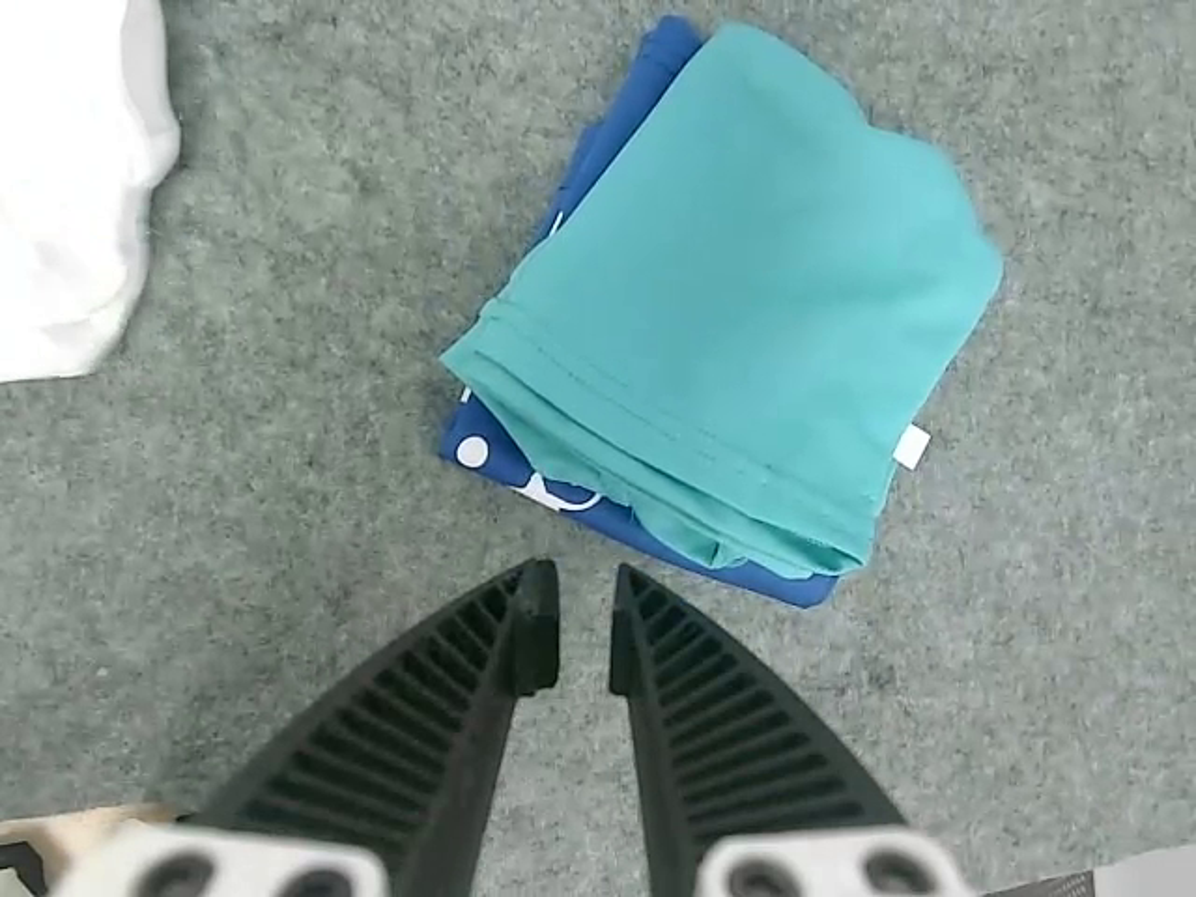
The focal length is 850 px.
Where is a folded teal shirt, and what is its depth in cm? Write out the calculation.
Position in the image: (748, 357)
Opposite edges: (613, 539), (842, 88)
Apparent size = sqrt((842 - 613)^2 + (539 - 88)^2) = 506 px
Actual size ≈ 17.1 cm
Depth = focal length * actual size / apparent size = 850 * 17.1 / 506 = 28.7 cm
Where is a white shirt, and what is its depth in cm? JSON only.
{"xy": [75, 185], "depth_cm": 24.8}
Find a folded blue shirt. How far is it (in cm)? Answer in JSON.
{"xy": [501, 447], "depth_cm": 27.4}
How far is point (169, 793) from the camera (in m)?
0.26
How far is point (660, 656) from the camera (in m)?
0.11
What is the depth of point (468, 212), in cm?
28.6
